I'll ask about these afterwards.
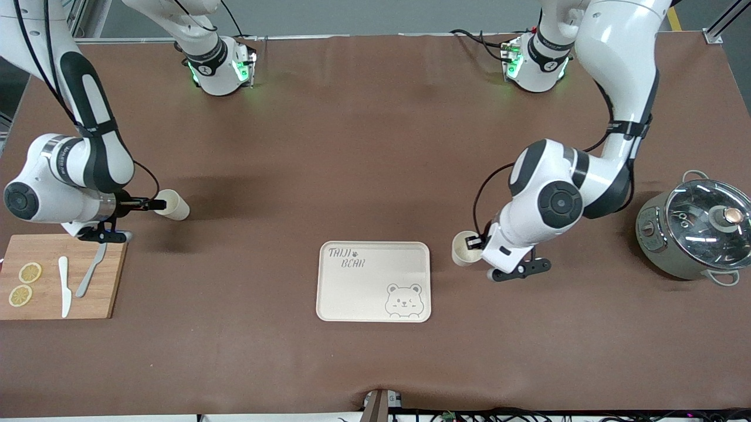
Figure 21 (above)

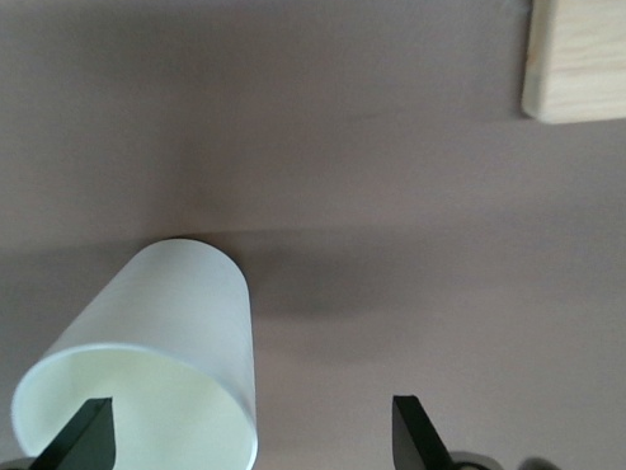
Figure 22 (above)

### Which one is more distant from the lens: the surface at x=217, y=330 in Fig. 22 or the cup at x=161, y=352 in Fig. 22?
surface at x=217, y=330 in Fig. 22

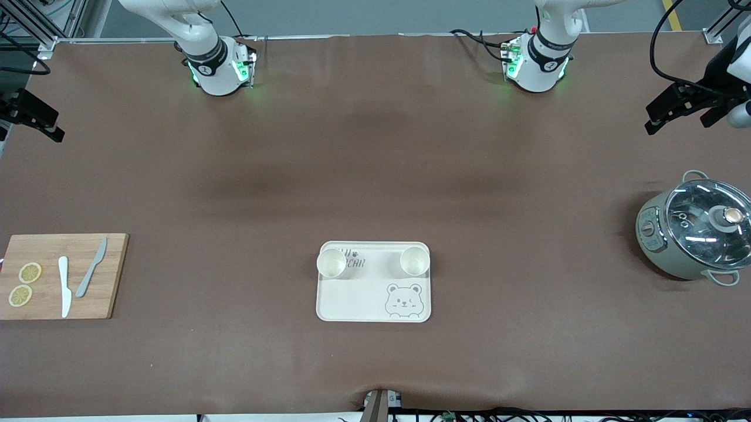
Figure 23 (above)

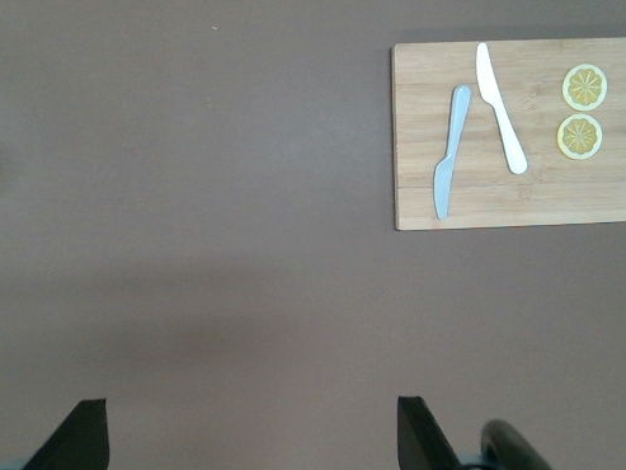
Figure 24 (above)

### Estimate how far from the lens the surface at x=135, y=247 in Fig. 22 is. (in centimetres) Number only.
20.8

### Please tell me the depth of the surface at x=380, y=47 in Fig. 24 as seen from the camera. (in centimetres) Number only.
64.0

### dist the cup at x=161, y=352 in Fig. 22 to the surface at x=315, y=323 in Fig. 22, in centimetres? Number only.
10.4

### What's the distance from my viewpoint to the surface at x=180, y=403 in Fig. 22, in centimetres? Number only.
19.9

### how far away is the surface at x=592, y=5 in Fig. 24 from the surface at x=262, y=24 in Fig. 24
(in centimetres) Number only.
43.4

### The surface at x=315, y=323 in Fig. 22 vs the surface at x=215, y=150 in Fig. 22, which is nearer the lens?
surface at x=215, y=150 in Fig. 22

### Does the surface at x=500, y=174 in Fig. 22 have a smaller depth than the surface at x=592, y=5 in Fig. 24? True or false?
True.

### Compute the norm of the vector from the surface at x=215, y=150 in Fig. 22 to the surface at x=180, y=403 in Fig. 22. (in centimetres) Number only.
10.4

